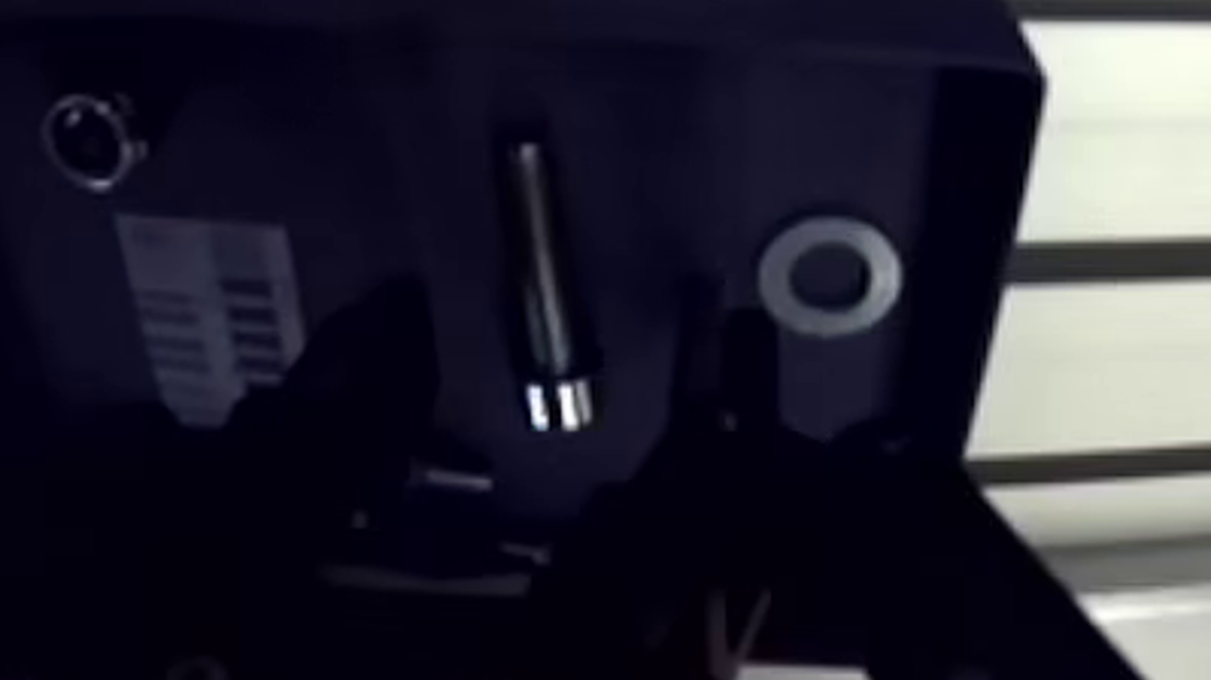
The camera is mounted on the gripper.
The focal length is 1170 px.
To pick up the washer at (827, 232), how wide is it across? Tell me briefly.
My estimate is 23 mm.
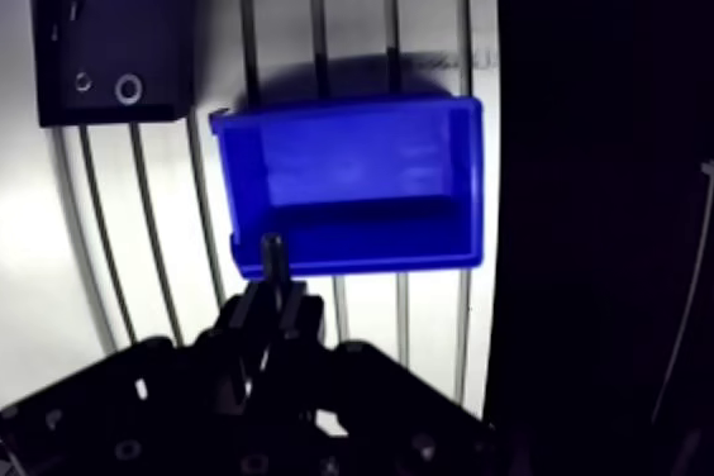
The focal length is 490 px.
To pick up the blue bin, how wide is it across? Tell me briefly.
My estimate is 102 mm.
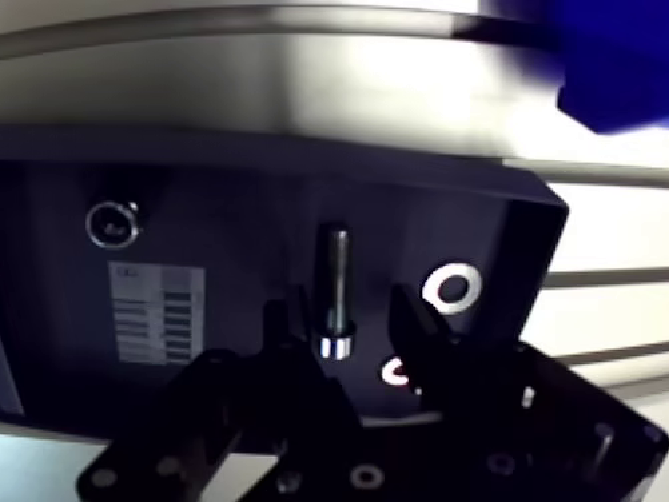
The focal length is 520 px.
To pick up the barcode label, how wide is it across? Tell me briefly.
My estimate is 36 mm.
